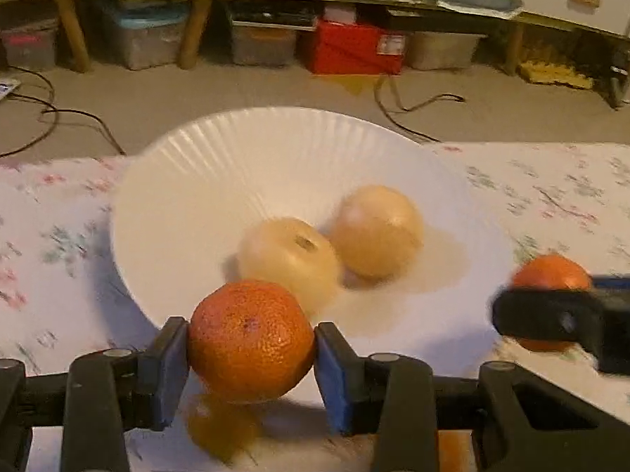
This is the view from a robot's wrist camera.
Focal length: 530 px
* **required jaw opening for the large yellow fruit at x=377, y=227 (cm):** 4.8
